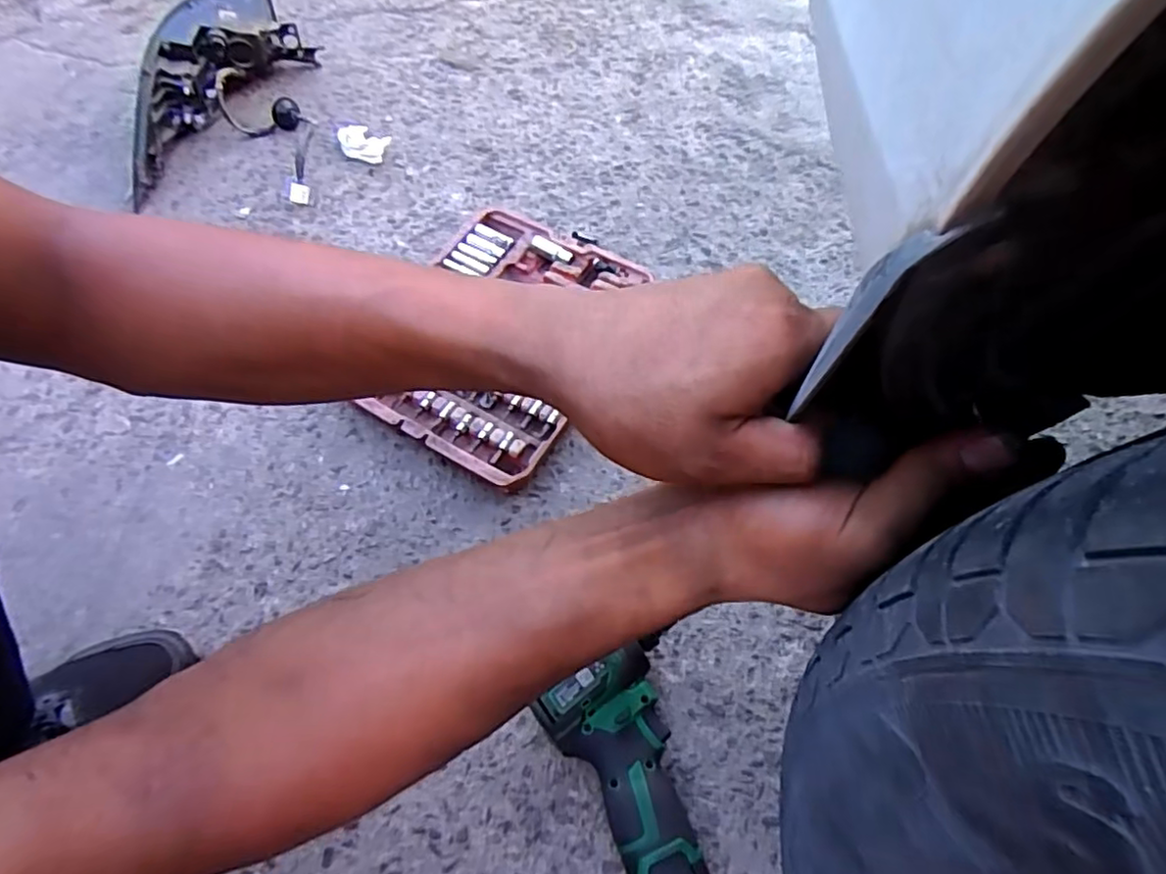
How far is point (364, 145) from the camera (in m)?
0.843
